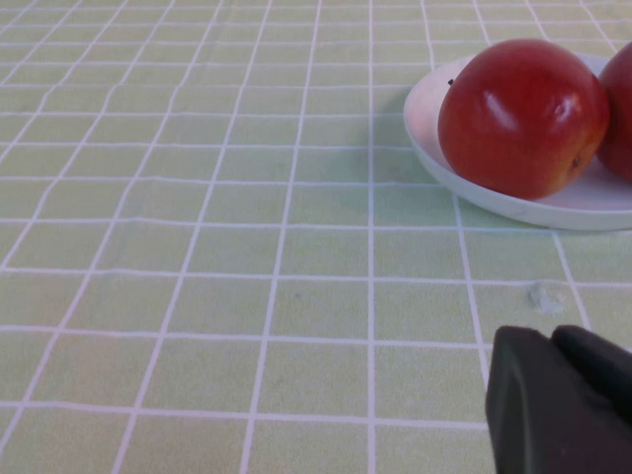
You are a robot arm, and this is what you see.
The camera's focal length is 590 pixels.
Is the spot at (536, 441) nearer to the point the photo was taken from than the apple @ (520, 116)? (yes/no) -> yes
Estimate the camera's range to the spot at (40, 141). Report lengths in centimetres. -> 40.9 centimetres
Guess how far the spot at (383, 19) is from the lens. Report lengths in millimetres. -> 537 millimetres
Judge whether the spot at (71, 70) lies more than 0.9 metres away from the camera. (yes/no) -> no
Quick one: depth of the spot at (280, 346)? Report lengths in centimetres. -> 26.8 centimetres
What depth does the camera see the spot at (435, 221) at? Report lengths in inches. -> 12.9 inches
